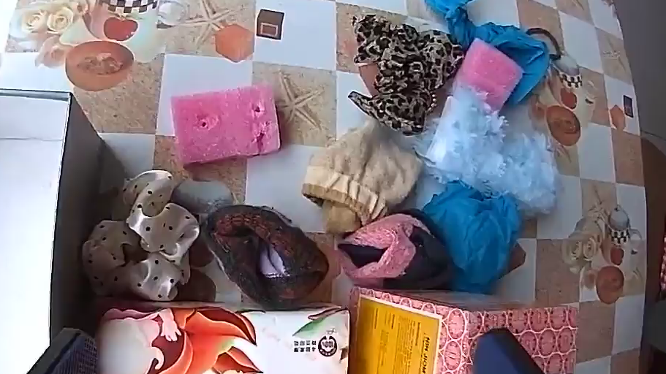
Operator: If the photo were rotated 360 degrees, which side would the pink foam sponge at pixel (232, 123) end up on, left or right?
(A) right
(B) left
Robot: B
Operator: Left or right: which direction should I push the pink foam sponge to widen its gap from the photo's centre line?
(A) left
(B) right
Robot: A
